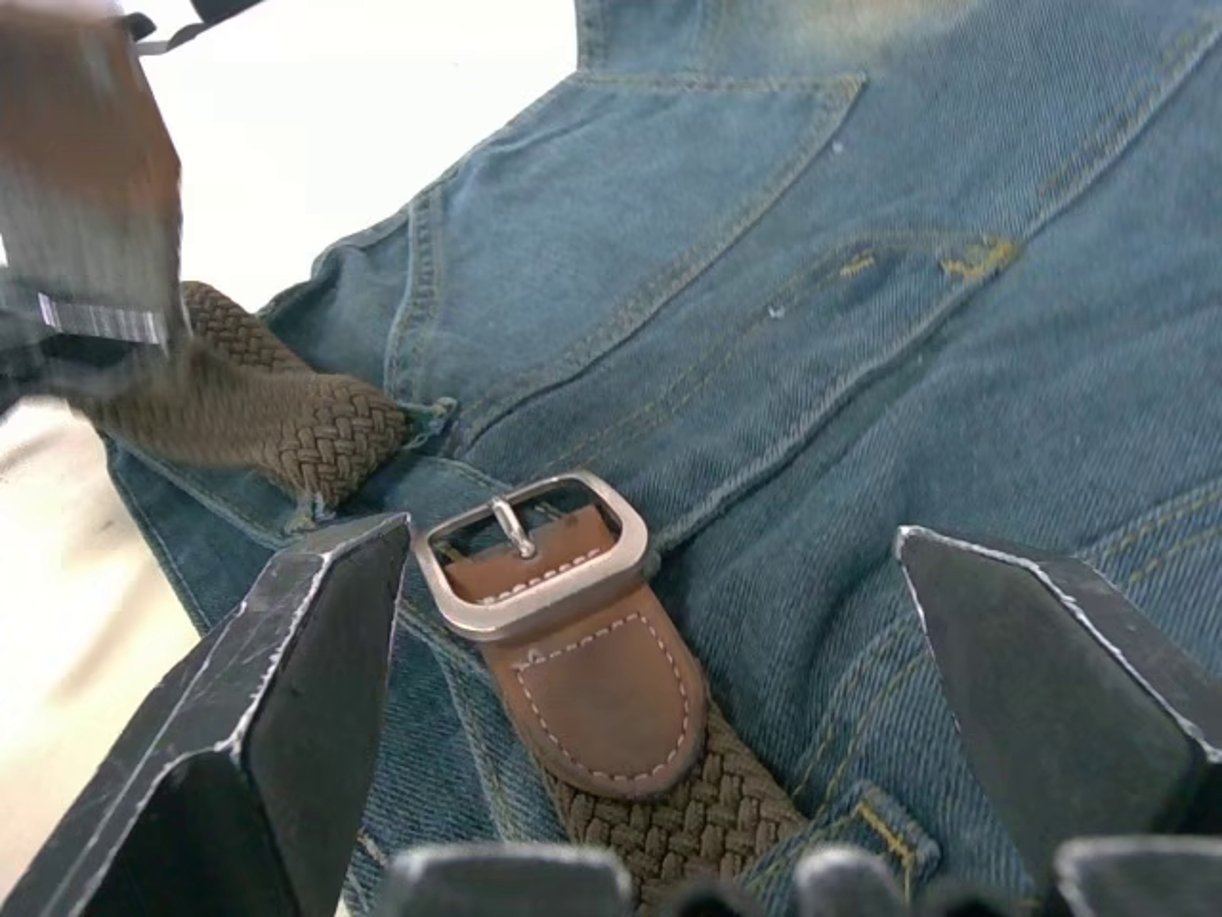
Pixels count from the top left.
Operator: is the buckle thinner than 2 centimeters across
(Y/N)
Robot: N
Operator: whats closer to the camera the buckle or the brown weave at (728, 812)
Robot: The brown weave
